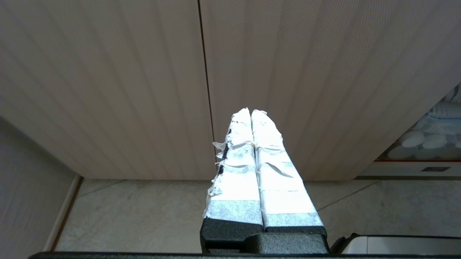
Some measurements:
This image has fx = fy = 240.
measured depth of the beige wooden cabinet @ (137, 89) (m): 0.392
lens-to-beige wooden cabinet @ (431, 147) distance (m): 0.678
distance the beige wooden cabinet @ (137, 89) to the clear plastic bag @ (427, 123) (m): 0.665
